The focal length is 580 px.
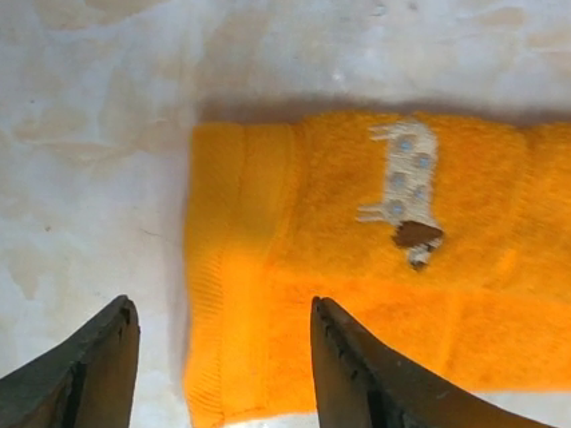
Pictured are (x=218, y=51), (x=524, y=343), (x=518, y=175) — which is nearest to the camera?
(x=218, y=51)

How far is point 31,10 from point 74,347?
0.292 feet

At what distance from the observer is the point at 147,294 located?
0.191 metres

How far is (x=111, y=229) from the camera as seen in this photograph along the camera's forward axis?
6.93 inches

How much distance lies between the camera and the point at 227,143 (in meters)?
0.163

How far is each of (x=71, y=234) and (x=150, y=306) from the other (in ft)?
0.125

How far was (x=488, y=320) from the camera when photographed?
0.716 ft

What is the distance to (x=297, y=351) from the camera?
8.10 inches

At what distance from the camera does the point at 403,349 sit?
0.216 m

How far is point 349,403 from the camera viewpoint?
10.5cm

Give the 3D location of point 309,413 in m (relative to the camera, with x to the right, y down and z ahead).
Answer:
(0.009, 0.082, 0.237)

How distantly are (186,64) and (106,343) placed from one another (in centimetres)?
8.3

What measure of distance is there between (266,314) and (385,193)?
57 millimetres

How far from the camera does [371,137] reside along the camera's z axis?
0.555 feet

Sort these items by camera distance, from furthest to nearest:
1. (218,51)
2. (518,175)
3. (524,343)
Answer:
(524,343), (518,175), (218,51)

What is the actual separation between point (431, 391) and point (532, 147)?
0.112 m

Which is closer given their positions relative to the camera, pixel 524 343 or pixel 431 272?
pixel 431 272

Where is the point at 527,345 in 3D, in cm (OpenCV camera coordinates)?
(9.2, 5.1, 23.0)

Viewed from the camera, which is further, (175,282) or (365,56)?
(175,282)

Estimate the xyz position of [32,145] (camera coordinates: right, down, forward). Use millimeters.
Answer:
(-72, -20, 158)

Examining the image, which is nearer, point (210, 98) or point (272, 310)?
point (210, 98)

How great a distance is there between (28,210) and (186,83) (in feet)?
0.201

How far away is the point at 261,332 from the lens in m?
0.196
